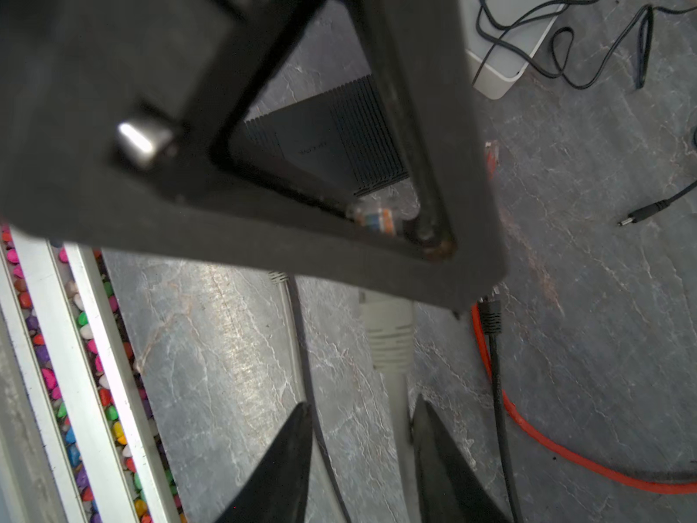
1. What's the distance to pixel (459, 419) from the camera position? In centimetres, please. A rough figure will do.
21 centimetres
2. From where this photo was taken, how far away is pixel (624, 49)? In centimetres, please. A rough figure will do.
23 centimetres
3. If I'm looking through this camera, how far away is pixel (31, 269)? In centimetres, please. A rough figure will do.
21 centimetres
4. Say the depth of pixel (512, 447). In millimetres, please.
213 millimetres
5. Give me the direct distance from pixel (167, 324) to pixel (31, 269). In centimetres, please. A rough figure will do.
10 centimetres
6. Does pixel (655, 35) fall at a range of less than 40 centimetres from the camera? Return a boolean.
true
